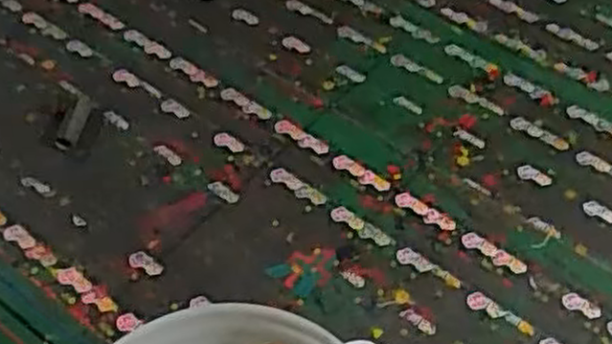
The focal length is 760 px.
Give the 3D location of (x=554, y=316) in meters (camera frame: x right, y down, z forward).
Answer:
(0.219, 0.127, 0.648)

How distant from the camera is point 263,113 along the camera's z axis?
0.82 m

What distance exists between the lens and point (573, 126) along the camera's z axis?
2.575 feet

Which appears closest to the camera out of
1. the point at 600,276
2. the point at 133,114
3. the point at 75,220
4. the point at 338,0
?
the point at 600,276

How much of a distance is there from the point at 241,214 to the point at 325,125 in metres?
0.14

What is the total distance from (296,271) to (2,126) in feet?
1.21

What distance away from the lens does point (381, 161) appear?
0.77m

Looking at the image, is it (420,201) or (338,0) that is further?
(338,0)

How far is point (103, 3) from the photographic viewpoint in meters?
0.95

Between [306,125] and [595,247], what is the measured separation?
1.041 feet

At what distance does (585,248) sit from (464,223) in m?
0.12

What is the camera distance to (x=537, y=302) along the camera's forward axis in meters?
0.66

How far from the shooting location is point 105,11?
944 mm

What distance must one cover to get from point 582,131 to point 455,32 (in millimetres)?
199

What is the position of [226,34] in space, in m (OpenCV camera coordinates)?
(-0.091, -0.159, 0.902)

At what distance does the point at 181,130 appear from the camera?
0.81m

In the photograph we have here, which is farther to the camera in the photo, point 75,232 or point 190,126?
point 190,126

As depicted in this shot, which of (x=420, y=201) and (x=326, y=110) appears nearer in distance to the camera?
(x=420, y=201)

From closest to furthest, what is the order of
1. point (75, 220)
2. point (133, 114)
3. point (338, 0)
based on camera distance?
1. point (75, 220)
2. point (133, 114)
3. point (338, 0)

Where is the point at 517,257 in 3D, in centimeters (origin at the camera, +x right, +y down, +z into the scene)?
(19.7, 7.9, 68.8)

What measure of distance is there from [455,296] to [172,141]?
332 mm

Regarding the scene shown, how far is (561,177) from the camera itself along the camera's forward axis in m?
0.74

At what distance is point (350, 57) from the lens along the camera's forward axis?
0.86 m
